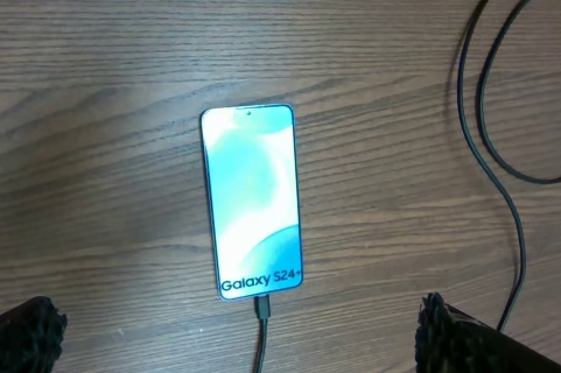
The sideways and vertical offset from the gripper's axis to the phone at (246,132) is 0.1 inches to the right and 0.9 inches down.
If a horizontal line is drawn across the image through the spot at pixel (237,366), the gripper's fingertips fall above it.
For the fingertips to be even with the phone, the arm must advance 8.5 inches.
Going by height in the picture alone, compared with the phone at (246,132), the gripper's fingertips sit lower.
